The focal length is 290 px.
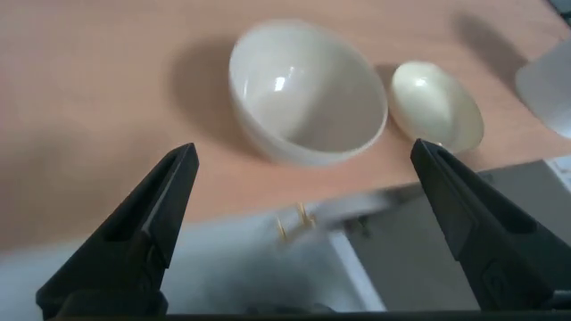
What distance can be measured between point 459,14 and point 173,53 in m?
0.571

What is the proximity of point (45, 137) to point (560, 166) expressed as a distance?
629mm

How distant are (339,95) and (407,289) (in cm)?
70.7

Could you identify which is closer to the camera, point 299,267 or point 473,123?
point 473,123

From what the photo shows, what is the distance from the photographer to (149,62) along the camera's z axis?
0.250 m

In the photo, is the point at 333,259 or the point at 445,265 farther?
the point at 333,259

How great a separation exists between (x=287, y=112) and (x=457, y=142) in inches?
8.54

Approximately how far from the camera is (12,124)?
0.188 metres

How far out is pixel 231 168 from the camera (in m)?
0.227

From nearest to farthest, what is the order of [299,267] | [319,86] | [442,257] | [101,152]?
[101,152] < [319,86] < [442,257] < [299,267]

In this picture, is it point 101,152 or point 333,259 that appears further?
point 333,259

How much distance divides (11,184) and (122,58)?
0.127m

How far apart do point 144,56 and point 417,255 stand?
2.377 ft

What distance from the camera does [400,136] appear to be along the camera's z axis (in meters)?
0.318

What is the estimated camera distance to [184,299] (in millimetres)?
859

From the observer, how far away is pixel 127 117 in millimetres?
219

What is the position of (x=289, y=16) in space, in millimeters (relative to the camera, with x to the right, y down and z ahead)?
(5, -181, 355)

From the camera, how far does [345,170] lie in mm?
266

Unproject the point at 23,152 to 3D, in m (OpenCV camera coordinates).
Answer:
(-0.167, -0.007, 0.183)

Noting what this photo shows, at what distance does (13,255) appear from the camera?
0.514ft

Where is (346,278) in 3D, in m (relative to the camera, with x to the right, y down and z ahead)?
(0.226, 0.423, 1.064)

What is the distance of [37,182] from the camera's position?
177 millimetres

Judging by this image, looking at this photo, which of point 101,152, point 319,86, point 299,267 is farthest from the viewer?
point 299,267
